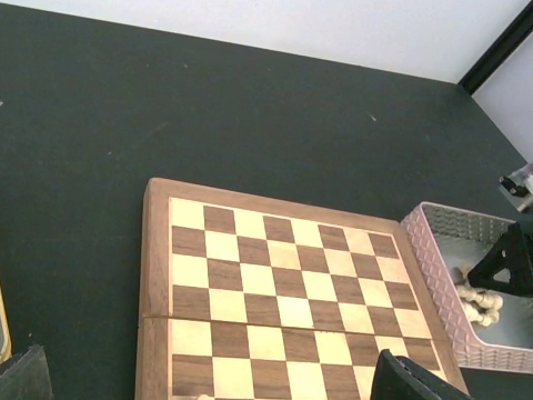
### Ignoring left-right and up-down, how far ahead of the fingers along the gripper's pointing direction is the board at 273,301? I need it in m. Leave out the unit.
0.235

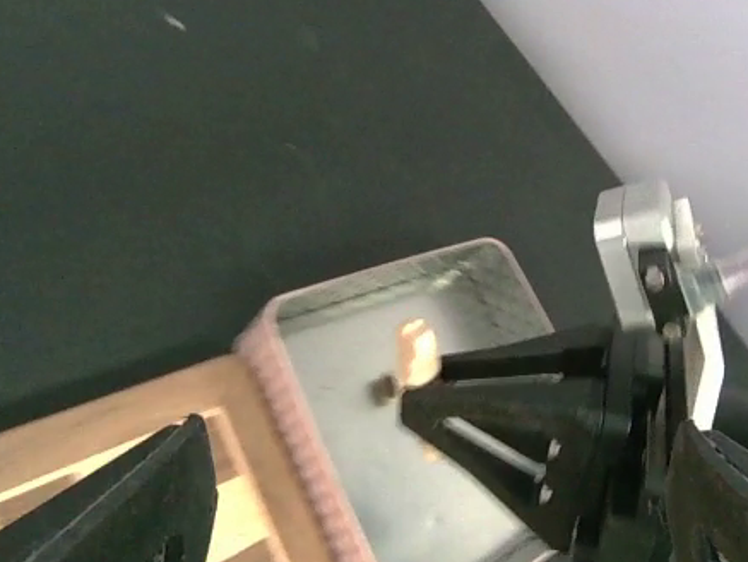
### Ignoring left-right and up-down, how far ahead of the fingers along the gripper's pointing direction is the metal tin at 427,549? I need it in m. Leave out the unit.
0.176

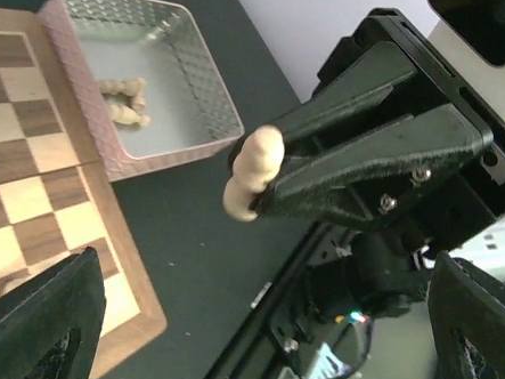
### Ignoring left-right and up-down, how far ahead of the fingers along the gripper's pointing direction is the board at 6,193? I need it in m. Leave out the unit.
0.172

